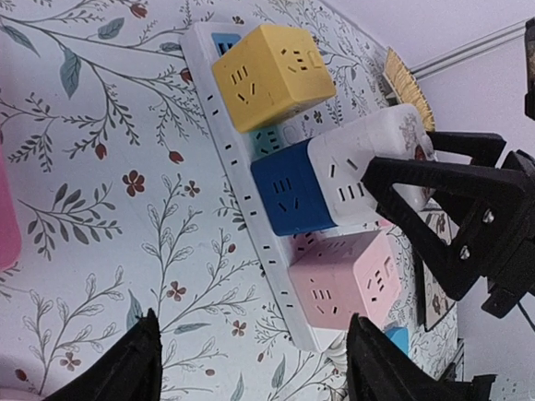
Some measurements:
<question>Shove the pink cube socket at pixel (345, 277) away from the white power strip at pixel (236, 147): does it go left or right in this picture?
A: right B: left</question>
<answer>A: right</answer>
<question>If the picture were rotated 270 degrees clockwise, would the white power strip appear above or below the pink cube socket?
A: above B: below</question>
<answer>B: below</answer>
